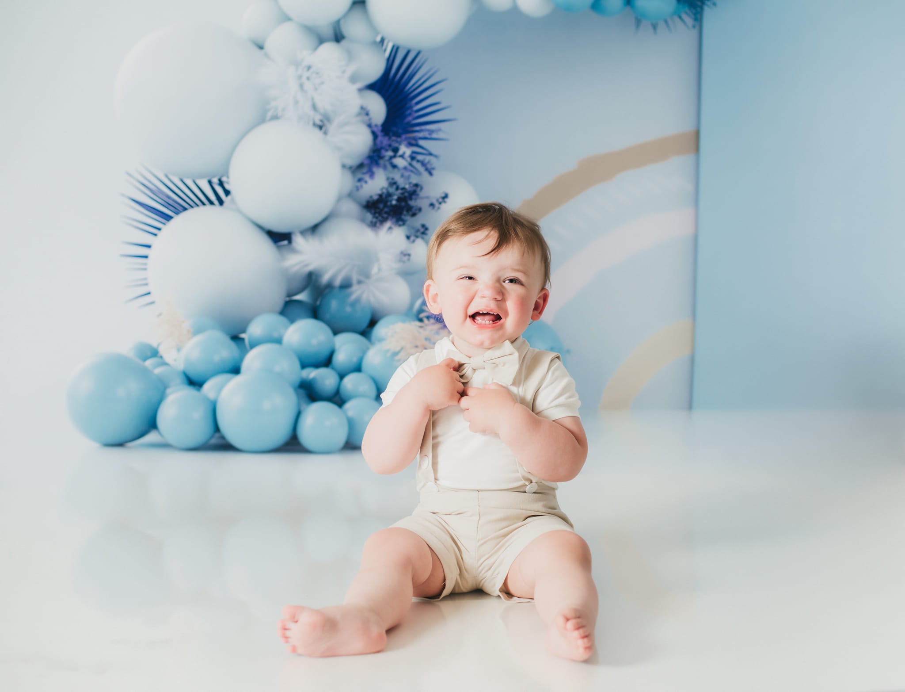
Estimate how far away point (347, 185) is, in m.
2.334
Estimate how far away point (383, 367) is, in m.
2.016
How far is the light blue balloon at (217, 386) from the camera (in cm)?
191.9
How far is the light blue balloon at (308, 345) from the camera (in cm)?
207.0
